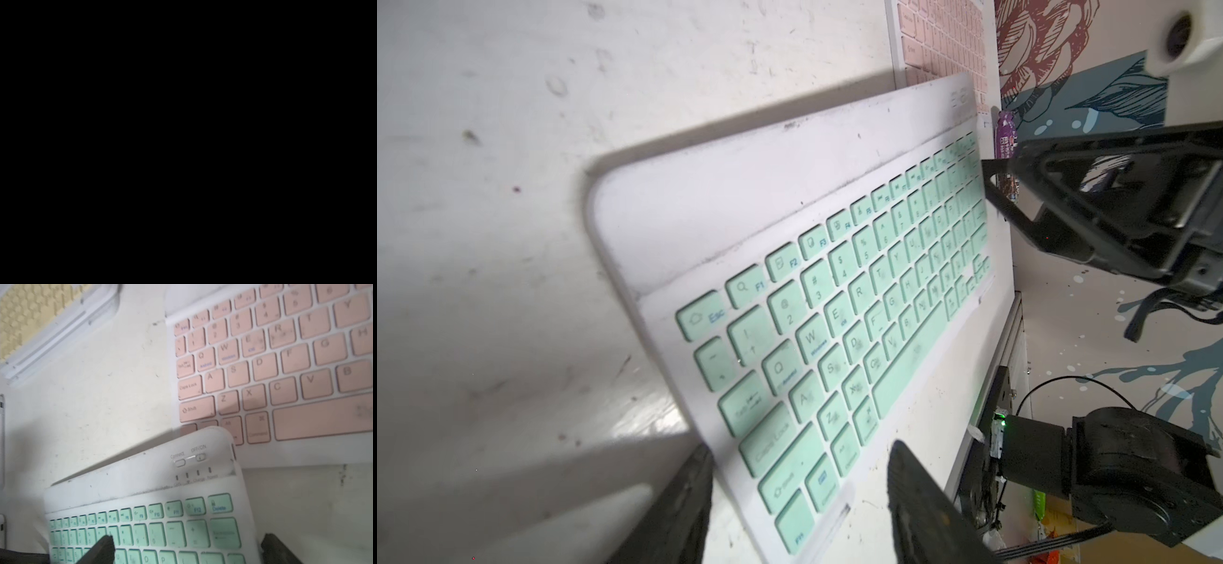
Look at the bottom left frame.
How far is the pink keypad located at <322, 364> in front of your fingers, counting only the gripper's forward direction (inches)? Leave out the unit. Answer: 2.3
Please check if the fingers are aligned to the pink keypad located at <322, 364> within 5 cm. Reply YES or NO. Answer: NO
